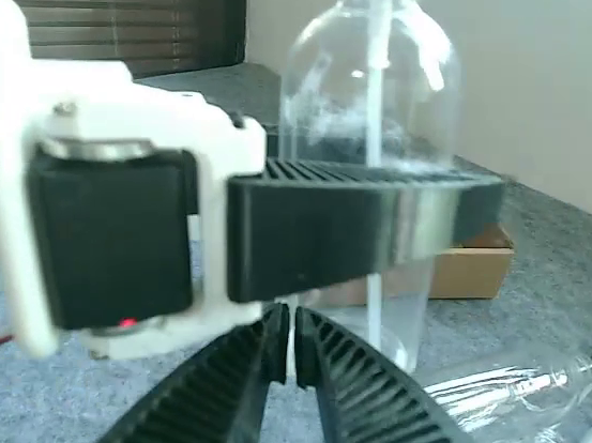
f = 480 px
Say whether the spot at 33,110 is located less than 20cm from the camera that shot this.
yes
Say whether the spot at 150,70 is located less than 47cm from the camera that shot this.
no
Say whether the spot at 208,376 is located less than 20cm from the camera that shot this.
yes
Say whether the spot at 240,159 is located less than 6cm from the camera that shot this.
no
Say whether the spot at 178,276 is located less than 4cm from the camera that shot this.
no
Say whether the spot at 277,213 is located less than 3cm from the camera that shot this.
no
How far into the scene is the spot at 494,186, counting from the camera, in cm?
11.0
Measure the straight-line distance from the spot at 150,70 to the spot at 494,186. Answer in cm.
67.0
